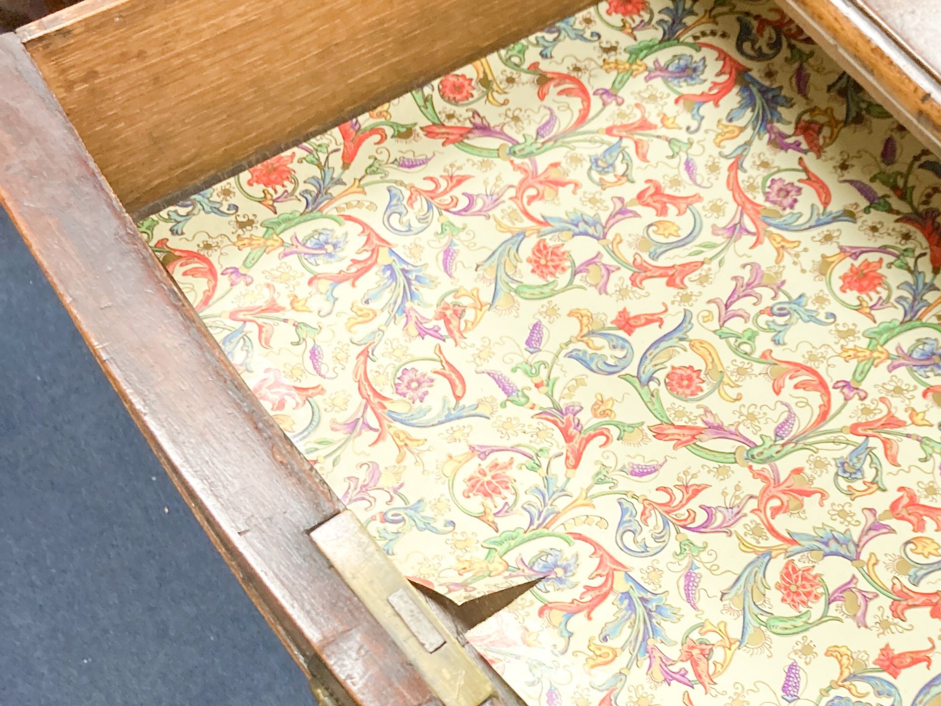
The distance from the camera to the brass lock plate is 59.0 centimetres.
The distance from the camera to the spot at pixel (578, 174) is 83.3 centimetres.
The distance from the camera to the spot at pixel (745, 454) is 78.1 centimetres.
